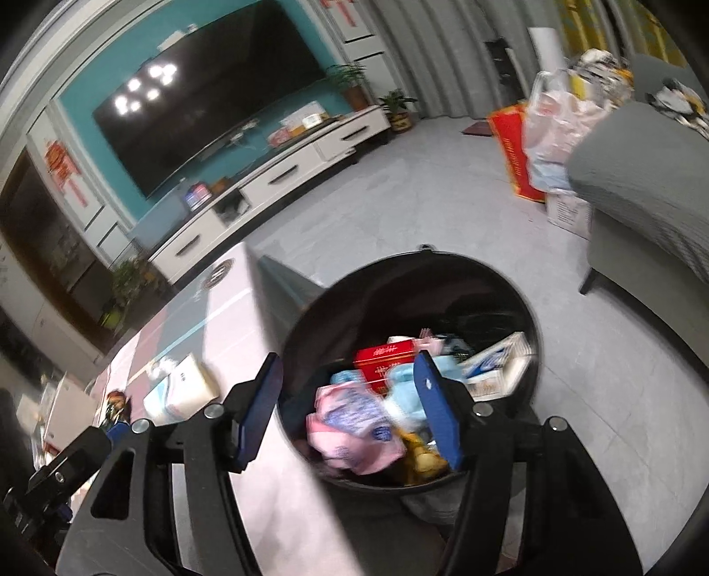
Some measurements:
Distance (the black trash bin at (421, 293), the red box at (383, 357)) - 82 mm
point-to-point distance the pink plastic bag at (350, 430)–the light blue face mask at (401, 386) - 55 mm
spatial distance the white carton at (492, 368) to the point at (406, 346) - 84 mm
